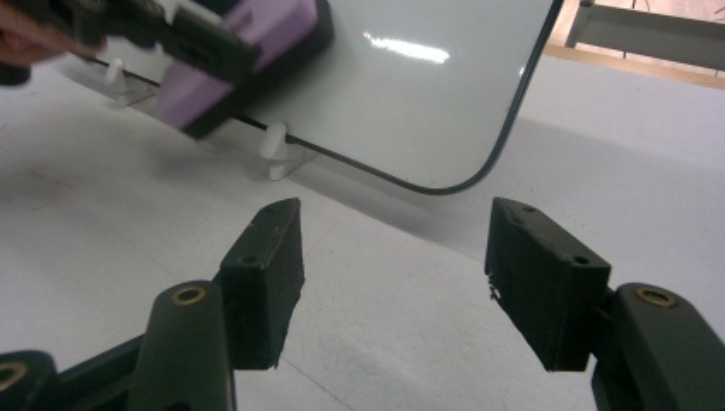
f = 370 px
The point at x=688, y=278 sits 182mm from the camera.
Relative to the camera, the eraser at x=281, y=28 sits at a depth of 179mm.
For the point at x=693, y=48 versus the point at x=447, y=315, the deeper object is the point at x=693, y=48.
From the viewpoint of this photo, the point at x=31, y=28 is 179mm away.
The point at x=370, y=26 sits 199mm from the camera.
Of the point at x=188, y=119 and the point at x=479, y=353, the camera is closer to the point at x=479, y=353.
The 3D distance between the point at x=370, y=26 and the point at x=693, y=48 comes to 1742mm.
